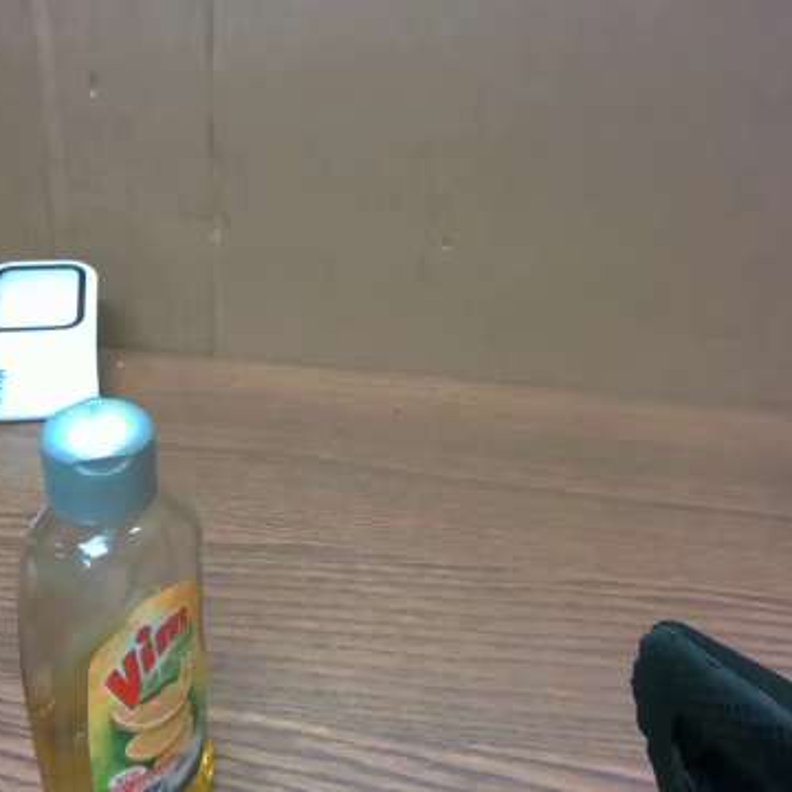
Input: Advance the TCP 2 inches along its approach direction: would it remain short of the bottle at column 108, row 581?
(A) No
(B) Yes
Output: (B) Yes
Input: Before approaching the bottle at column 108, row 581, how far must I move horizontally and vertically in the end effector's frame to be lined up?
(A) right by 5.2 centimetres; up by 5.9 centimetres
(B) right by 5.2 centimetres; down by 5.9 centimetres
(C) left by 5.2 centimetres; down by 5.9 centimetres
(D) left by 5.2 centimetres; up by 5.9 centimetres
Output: (C) left by 5.2 centimetres; down by 5.9 centimetres
